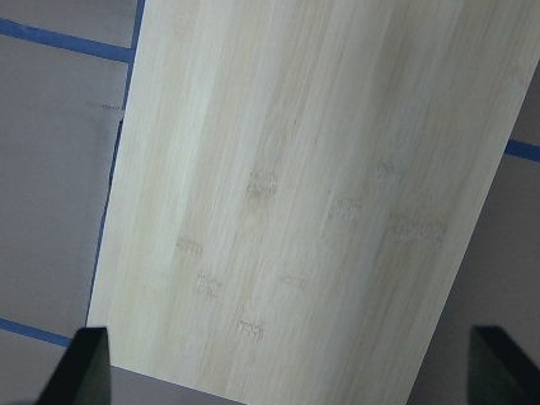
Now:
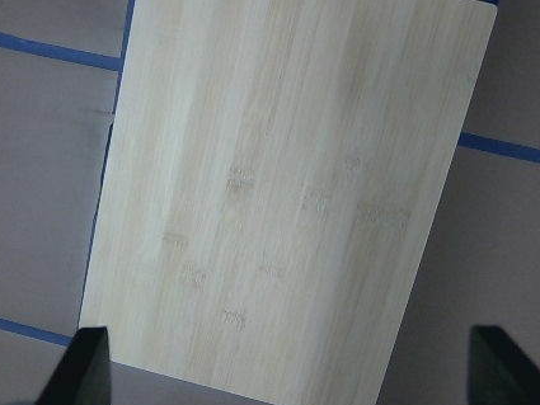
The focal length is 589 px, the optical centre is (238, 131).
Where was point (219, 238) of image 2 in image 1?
[236, 246]
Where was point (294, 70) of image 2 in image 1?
[324, 67]
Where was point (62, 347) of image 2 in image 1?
[64, 348]
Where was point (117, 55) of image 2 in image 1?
[127, 45]
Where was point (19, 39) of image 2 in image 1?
[20, 26]
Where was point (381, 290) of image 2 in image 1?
[411, 305]
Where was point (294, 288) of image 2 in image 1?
[316, 301]
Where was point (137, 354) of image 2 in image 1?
[148, 362]
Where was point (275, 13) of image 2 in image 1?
[304, 3]
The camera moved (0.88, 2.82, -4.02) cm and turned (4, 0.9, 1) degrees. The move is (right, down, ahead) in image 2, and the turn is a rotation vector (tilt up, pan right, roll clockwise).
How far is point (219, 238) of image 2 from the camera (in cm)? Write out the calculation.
Same point in image 1: (236, 246)
Lens distortion: small
Without the rotation = (236, 246) rotated by (-4, -0.9, -1) degrees = (229, 289)
Parallax in y = 289 − 238 = 51 px
Pixels from centre = 289 − 131 = 158 px
Depth = (focal length × move down − pixels from centre × move ahead) ÷ parallax = (589 × 2.82 − 158 × (-4.02)) ÷ 51 = (1660.98 − (-635.16)) ÷ 51 = 2296.14 ÷ 51 = 45.0 cm
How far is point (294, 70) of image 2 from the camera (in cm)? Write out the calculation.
Same point in image 1: (324, 67)
Lens distortion: small
Without the rotation = (324, 67) rotated by (-4, -0.9, -1) degrees = (313, 107)
Parallax in y = 107 − 70 = 37 px
Pixels from centre = 107 − 131 = -24 px
Depth = (focal length × move down − pixels from centre × move ahead) ÷ parallax = (589 × 2.82 − (-24) × (-4.02)) ÷ 37 = (1660.98 − 96.48) ÷ 37 = 1564.5 ÷ 37 = 42.3 cm
